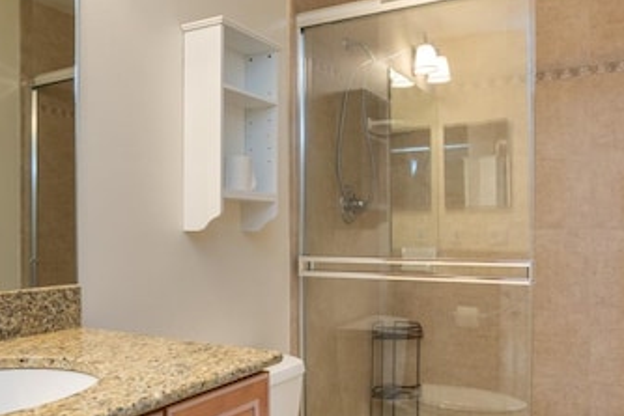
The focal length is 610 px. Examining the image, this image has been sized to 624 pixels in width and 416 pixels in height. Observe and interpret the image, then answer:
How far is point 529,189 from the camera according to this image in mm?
2244

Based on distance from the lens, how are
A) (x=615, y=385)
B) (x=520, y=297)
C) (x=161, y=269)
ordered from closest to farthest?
(x=161, y=269), (x=520, y=297), (x=615, y=385)

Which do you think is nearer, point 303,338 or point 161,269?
point 161,269

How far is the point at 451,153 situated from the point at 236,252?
37.8 inches

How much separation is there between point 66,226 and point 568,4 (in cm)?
249

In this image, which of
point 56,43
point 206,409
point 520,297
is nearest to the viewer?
point 206,409

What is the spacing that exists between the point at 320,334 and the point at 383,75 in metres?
1.09

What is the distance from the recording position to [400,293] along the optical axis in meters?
2.65

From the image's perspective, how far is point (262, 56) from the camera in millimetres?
2075

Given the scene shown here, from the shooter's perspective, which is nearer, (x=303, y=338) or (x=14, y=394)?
(x=14, y=394)

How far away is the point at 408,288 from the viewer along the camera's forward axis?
2.60 meters

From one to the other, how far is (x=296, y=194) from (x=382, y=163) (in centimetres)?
41

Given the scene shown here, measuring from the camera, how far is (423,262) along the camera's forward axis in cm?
235

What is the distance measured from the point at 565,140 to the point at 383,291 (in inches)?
42.8

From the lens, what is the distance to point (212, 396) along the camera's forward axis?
97cm

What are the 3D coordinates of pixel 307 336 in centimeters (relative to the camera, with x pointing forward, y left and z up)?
(245, 3, -52)

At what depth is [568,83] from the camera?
9.59 ft

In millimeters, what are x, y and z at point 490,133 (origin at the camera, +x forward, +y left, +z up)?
(2366, -646, 272)

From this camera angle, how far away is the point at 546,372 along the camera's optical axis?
2933 mm

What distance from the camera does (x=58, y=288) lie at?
1.35 metres

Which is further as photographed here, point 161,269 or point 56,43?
point 161,269

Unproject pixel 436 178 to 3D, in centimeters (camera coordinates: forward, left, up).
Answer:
(247, -47, 11)

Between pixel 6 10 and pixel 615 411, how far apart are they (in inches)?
111
